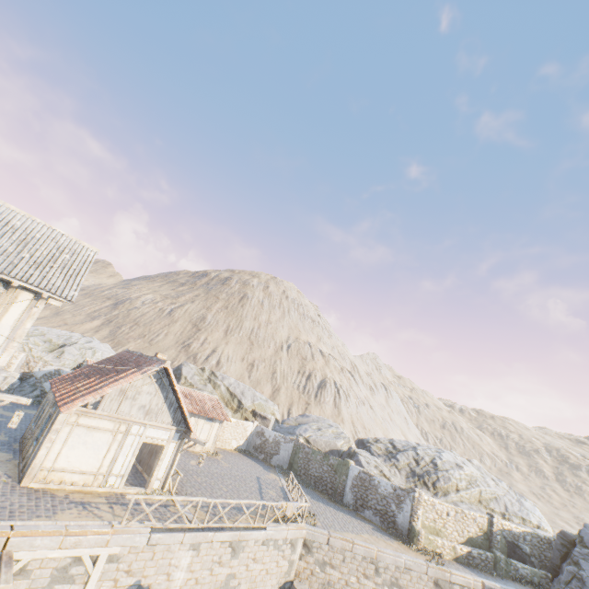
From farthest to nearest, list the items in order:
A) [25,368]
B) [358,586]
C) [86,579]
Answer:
1. [25,368]
2. [358,586]
3. [86,579]

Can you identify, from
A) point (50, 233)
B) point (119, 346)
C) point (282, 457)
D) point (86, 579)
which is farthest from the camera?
point (119, 346)

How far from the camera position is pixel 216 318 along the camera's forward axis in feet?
242

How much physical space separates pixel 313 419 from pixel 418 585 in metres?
21.8

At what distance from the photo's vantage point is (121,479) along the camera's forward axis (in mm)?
13680

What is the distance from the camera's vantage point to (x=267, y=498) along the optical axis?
63.8 feet

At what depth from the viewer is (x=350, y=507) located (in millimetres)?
23547

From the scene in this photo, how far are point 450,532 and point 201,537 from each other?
18.2 m

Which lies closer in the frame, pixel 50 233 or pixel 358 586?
pixel 50 233

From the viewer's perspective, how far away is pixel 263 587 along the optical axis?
1438 centimetres

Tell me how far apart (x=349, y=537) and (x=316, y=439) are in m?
14.5

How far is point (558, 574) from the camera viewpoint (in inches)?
781

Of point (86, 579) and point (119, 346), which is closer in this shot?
point (86, 579)

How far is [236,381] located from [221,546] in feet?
88.0

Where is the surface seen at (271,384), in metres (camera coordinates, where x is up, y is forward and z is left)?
(-18.13, 59.50, 4.56)

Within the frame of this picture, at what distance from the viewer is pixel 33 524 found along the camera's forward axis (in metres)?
9.45

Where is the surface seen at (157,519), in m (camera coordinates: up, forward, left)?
(-9.40, 12.30, 5.71)

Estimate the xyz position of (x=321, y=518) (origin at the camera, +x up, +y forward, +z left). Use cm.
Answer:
(-1445, 1898, -175)

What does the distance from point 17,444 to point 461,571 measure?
84.2 ft

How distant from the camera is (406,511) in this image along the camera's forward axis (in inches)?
821

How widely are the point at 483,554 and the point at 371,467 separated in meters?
9.26

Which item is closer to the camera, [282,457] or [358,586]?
[358,586]

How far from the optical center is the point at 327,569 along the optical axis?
1602cm
